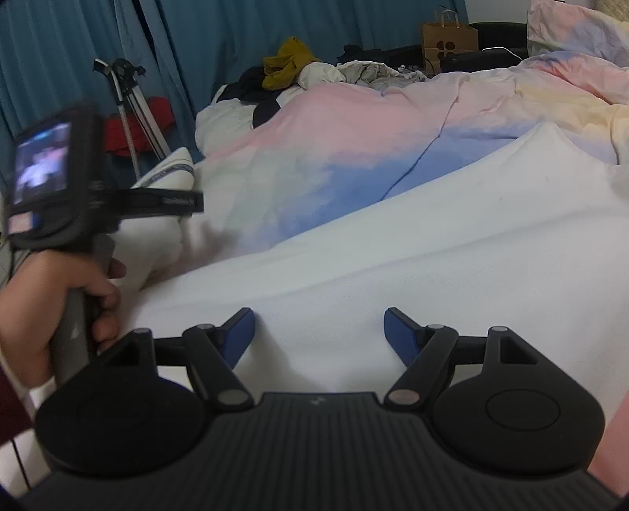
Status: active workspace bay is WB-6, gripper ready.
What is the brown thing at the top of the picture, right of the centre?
A paper bag with handles
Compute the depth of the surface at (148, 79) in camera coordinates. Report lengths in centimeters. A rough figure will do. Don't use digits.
one hundred sixteen centimetres
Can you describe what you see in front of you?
I see a bed with rumpled white and pastel bedding, and a pile of clothes towards the back with a brown paper bag nearby. On the left, a hand is holding a dark handheld device with a lit screen. My black gripper with blue-tipped fingers is at the bottom of the view.
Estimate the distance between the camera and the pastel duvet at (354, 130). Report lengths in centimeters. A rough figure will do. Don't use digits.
thirty-seven centimetres
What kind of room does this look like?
A bedroom
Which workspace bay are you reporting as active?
WB-6
